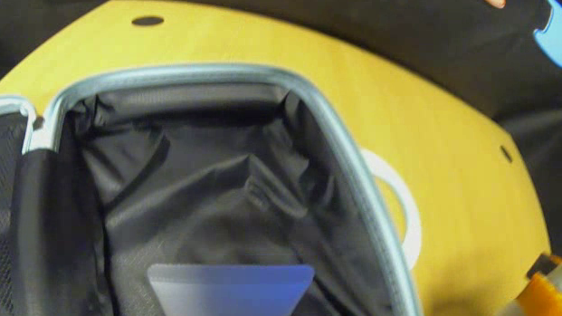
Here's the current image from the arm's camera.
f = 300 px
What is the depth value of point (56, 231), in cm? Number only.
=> 11.5
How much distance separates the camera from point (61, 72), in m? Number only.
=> 0.280
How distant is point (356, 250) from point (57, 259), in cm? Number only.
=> 19.7
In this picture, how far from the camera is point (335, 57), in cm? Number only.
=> 49.5
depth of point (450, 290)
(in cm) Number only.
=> 27.7
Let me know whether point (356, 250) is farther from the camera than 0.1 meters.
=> Yes.
